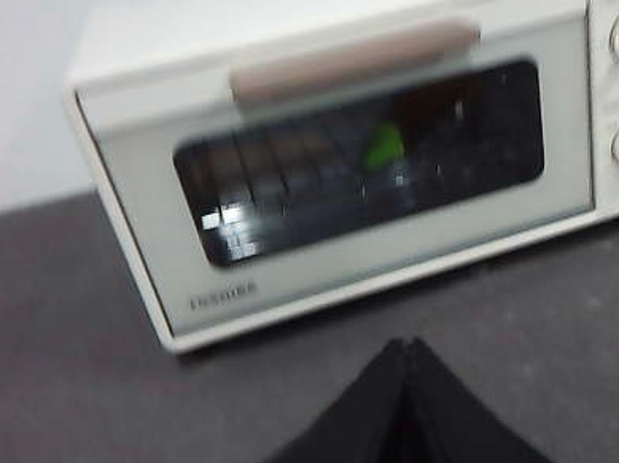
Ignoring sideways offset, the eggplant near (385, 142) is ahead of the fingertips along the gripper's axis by 33.9 centimeters.
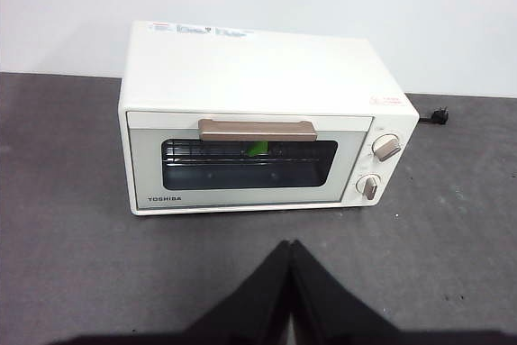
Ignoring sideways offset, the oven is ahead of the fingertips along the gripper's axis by 34.9 centimeters.
